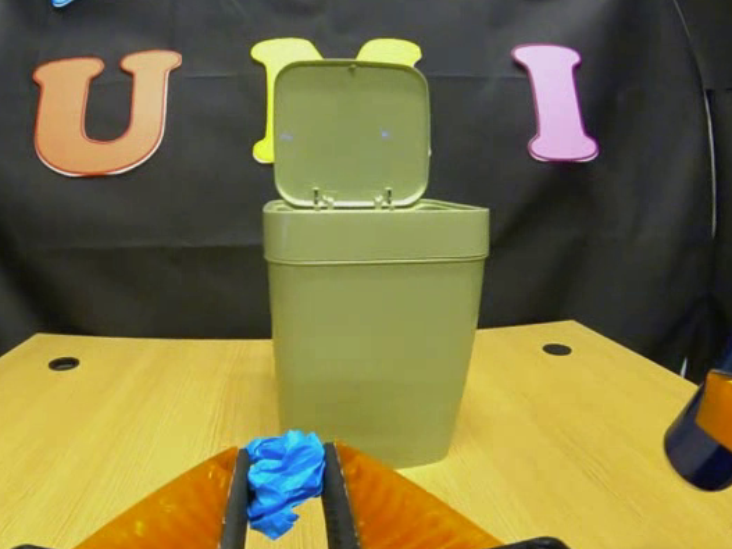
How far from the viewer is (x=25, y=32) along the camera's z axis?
54.9 cm

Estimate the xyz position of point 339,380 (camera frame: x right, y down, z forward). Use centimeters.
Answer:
(-2.0, 10.1, 36.4)

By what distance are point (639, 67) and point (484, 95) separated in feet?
1.472

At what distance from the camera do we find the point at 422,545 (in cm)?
7.9

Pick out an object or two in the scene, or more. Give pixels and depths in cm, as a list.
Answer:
- crumpled paper (281, 478): 12.1 cm
- table (57, 455): 35.7 cm
- garbage bin (374, 342): 35.6 cm

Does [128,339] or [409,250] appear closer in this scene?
[409,250]

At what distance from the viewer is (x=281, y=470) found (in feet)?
0.407

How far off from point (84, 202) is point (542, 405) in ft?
2.652

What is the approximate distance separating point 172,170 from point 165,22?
1.111ft

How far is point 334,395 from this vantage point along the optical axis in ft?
1.210

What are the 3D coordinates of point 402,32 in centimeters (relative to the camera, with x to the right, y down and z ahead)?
(8.9, -52.9, 74.7)

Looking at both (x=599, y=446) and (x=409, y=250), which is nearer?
(x=409, y=250)

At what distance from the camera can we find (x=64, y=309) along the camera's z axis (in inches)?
26.43

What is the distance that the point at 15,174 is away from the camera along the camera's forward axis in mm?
594

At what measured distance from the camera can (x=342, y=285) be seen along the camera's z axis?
336mm

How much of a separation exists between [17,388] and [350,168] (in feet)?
1.875

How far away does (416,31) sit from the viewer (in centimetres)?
74.9

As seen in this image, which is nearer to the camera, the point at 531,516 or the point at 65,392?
the point at 531,516
